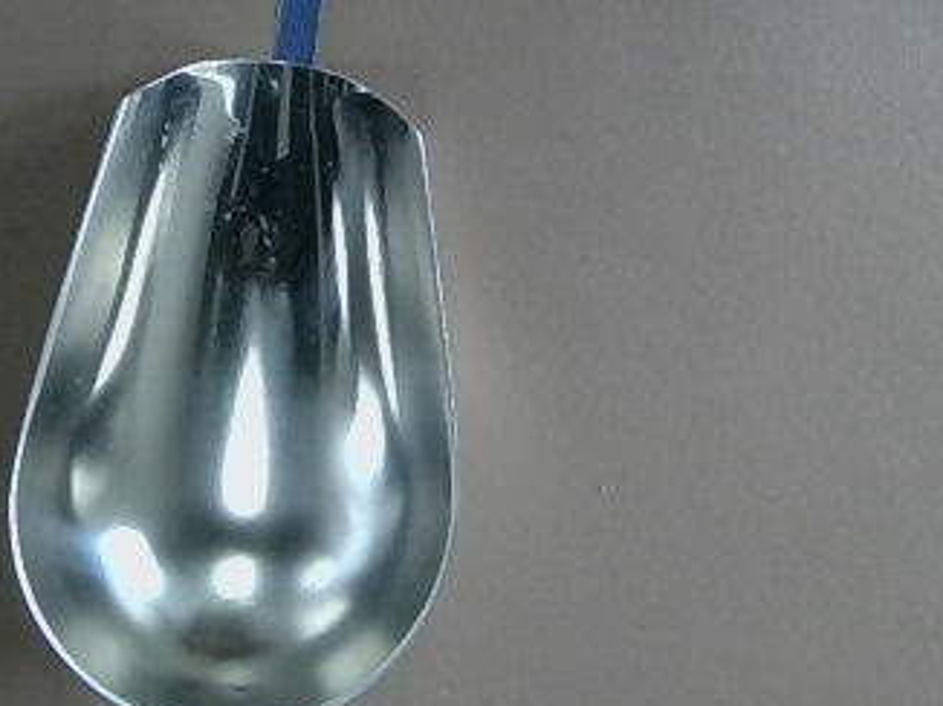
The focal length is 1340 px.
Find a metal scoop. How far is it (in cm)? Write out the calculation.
Location: (232, 490)
Edges: (15, 470), (452, 470)
Apparent size = 452 - 15 = 437 px
True size ≈ 9.8 cm
Distance = focal length × true size / apparent size = 1340 × 9.8 / 437 = 30.1 cm
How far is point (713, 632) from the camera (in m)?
0.339
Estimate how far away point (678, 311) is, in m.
0.333
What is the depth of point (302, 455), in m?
0.305
